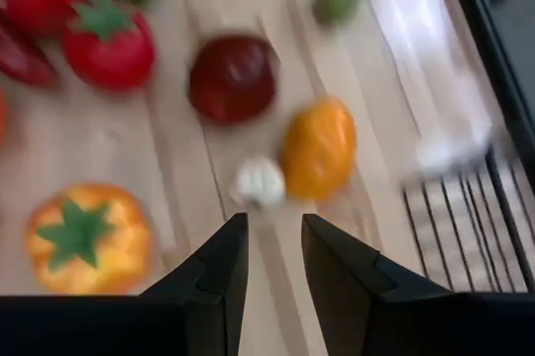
What's the distance to the small white papery garlic bulb from the camera position (centimetres)? Return JSON.
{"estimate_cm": 25.2}
How far does the arm still need to advance before the fingertips are even with the green leafy cap @ 82,227 (centimetres)? Return JSON.
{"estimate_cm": 7.7}
left or right to line up w/ the green leafy cap @ 82,227? Return JSON.
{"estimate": "left"}
